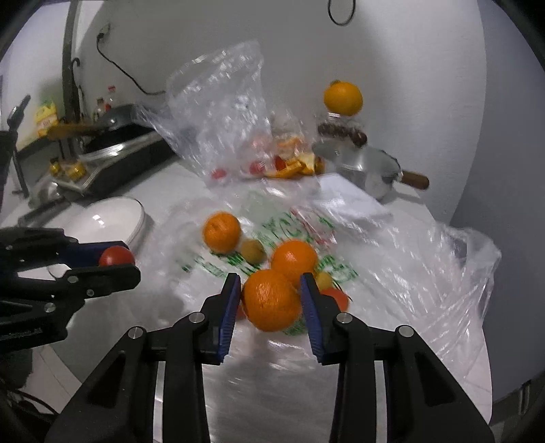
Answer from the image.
Is the white plate at [116, 219] closer to the image's right edge than to its left edge?
No
If the image were mirrored left to right before planning, on which side, left or right, would the red tomato at [116, 254] appear?
Right
If the orange at [222, 228] slid into the red tomato at [116, 254], which way would the red tomato at [116, 254] get knocked from the camera's view, left or right?
Left
Would the part of the white plate at [116, 219] survive a crop that discards the right half of the image?
Yes
